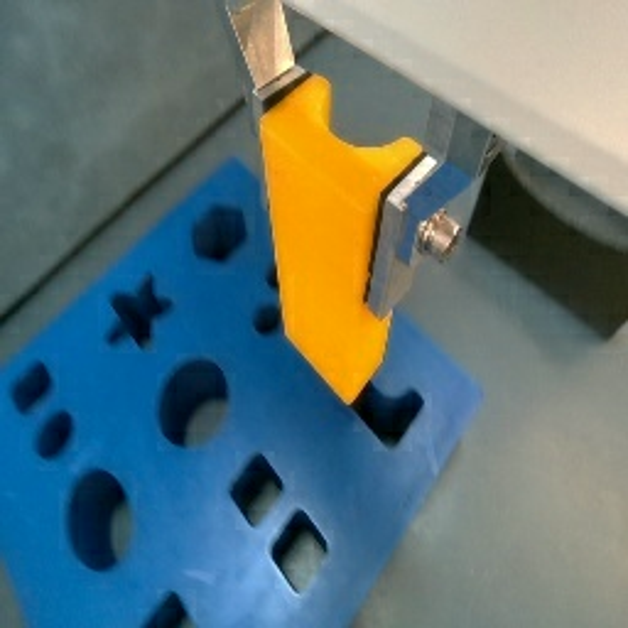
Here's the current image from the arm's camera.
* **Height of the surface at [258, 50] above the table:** 0.184m
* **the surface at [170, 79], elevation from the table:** 0.041m
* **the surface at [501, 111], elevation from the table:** 0.210m
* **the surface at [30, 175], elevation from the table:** 0.048m
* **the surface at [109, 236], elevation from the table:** 0.000m
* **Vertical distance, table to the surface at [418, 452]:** 0.048m
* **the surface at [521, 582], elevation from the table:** 0.000m
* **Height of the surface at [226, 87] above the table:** 0.015m
